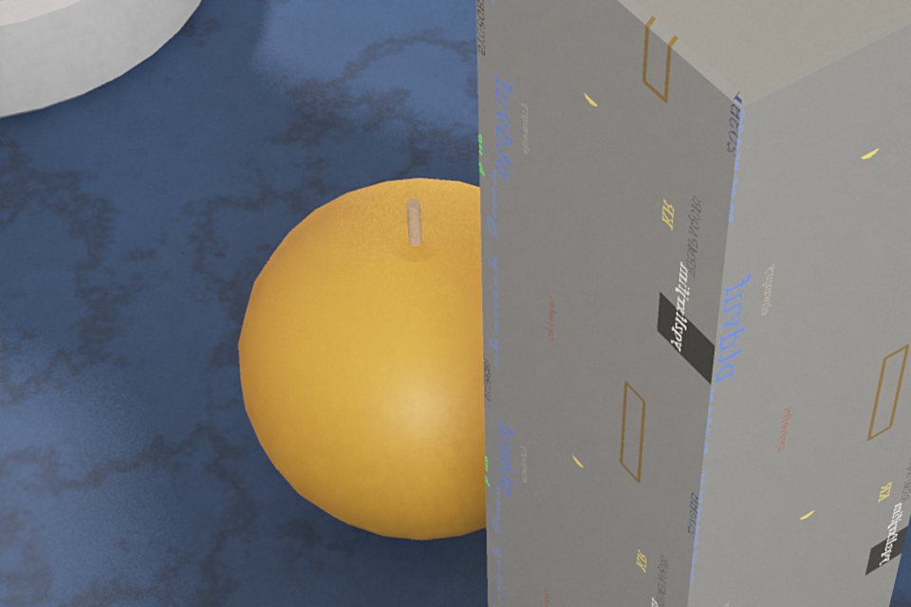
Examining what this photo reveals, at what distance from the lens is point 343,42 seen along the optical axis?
20.53 inches

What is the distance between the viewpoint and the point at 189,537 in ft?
1.378

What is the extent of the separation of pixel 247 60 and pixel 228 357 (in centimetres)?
9.8

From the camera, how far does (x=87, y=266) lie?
47.1 cm

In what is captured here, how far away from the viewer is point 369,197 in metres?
0.396

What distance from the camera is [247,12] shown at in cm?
53.0

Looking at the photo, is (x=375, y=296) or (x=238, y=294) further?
(x=238, y=294)

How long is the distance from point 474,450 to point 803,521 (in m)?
0.124

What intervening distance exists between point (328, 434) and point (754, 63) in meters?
0.194

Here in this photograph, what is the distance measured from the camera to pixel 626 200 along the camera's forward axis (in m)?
0.222

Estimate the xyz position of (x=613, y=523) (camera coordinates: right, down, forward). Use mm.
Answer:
(20, 28, 265)

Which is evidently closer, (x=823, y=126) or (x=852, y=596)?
(x=823, y=126)

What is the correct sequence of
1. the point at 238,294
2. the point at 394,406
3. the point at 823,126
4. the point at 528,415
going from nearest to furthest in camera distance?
the point at 823,126 < the point at 528,415 < the point at 394,406 < the point at 238,294

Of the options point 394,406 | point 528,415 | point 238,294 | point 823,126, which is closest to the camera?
point 823,126

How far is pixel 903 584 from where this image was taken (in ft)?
1.340

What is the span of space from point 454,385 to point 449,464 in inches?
0.61

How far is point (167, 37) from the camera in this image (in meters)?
0.517

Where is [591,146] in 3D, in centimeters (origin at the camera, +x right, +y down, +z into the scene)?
(1.5, -1.7, 22.4)

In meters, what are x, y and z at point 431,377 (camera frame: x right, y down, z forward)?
(-0.004, 0.013, 0.373)

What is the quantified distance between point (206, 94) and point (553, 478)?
257 mm

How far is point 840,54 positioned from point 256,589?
0.786ft

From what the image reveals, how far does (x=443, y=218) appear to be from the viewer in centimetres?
38.8
